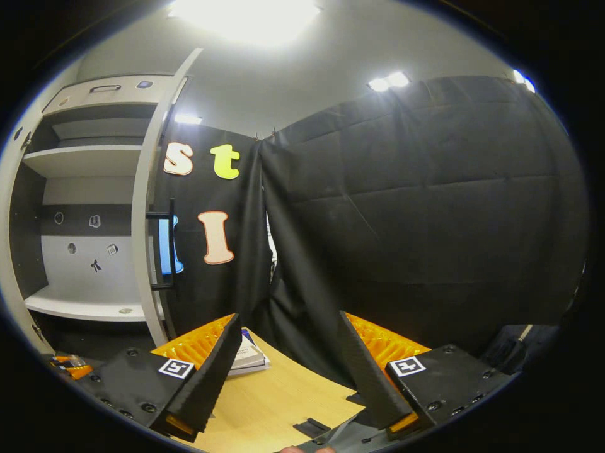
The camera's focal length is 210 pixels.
(1) What's the distance to point (243, 184) from the camera position? [centimeters] Just the number.
Solution: 118.3
(2) What's the distance between point (246, 277) and point (237, 285)? [centimeters] Just the number.
Solution: 7.5
(3) Checking: how far is point (292, 195) from my camera right now? [centimeters] Just the number.
Solution: 102.0
(4) Let me know whether point (237, 285) is farther from the camera than 43 cm. Yes or no?
Solution: Yes
(5) Straight-line distance, point (268, 380) to point (361, 224)? [centimeters] Just the number.
Solution: 74.7
(6) Could you tell me how far apart point (292, 195) and point (279, 158) really are? [centimeters] Just the number.
Solution: 30.0
(7) Which one is closer to the lens, point (279, 158) or point (361, 224), in this image?
Solution: point (361, 224)
